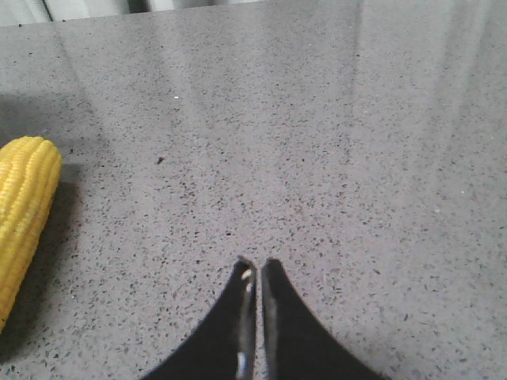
<question>After going 19 centimeters forward, am I still short of the corn? Yes or no?</question>
<answer>No.</answer>
<question>Determine the left-right offset of the corn from the fingertips. Use cm.</question>
<answer>14.7 centimeters to the left.</answer>
